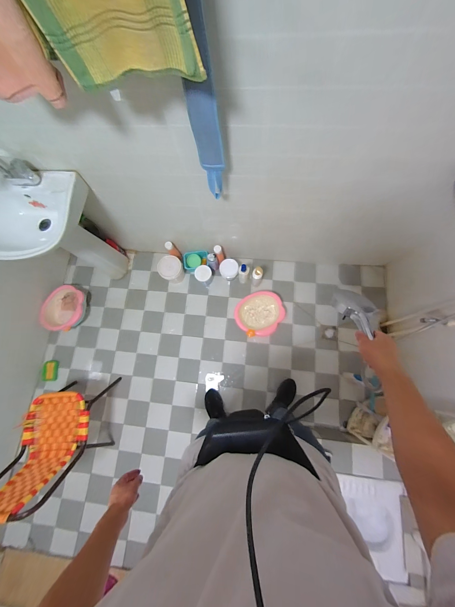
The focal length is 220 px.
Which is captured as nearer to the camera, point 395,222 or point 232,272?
point 395,222

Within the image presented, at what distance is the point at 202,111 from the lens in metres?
0.594

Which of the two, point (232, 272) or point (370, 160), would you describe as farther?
point (232, 272)

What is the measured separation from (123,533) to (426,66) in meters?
2.148

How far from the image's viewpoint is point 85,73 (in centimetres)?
58.9

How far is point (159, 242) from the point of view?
162.9cm

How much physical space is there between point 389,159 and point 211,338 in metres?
1.383

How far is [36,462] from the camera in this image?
1110 millimetres

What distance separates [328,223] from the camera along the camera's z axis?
140.4 centimetres

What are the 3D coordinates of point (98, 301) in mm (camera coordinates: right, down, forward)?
(-1044, -13, 1795)

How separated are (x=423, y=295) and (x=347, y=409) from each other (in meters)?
0.811

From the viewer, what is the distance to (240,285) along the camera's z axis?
162.6 centimetres

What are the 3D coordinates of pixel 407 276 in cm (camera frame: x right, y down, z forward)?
(104.4, -15.6, 128.6)

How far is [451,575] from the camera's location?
23.0 cm

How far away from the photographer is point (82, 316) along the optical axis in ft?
5.401

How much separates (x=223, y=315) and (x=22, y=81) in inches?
51.80

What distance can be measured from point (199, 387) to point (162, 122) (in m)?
1.416

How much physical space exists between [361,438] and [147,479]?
4.186 feet

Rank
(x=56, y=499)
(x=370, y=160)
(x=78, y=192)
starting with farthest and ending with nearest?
1. (x=56, y=499)
2. (x=370, y=160)
3. (x=78, y=192)

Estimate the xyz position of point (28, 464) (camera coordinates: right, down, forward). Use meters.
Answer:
(-0.995, 0.806, 1.110)

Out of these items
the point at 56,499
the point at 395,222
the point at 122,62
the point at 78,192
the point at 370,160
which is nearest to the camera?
the point at 122,62

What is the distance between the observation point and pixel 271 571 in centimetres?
23.0

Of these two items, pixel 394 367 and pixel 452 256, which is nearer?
pixel 394 367
